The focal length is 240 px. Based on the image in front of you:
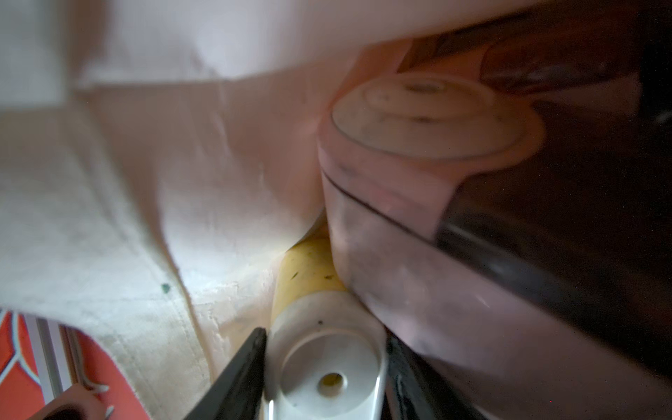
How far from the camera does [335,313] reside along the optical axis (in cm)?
7.7

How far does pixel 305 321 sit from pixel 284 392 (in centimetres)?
2.1

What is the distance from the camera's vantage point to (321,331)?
0.240 ft

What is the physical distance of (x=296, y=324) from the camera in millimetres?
76

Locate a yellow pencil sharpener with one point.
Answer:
(309, 275)

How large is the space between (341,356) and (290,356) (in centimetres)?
1.6

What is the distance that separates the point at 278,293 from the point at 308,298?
2.0 centimetres

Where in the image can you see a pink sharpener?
[418, 163]

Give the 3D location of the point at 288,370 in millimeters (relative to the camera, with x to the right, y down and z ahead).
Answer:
(-13, 48, 73)

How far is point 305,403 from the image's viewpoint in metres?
0.076

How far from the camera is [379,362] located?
7.7 centimetres

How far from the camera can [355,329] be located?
7.5 cm

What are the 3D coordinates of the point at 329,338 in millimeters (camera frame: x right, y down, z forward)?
(0, 39, 73)

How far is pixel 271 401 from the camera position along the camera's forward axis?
0.255 ft

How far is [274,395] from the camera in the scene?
7.6 centimetres
